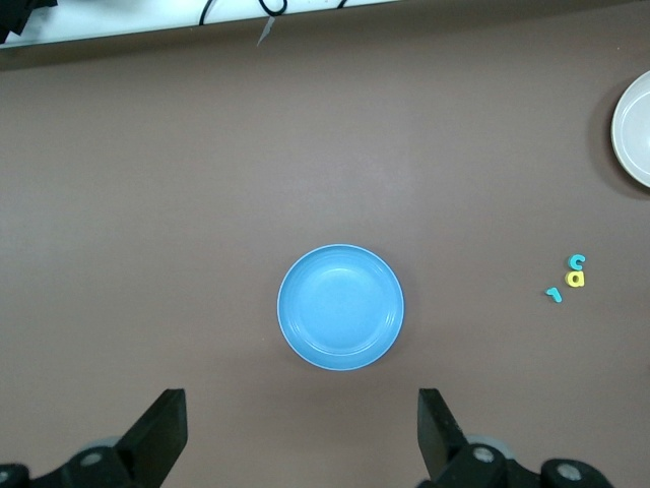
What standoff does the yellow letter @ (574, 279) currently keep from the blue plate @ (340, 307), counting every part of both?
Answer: 10.2 inches
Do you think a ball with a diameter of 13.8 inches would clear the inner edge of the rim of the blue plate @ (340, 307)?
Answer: no
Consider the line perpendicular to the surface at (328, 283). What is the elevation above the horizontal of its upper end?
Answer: 89 degrees
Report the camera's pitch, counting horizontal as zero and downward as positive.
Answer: 87 degrees
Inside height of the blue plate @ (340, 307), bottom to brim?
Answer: 0.6 inches
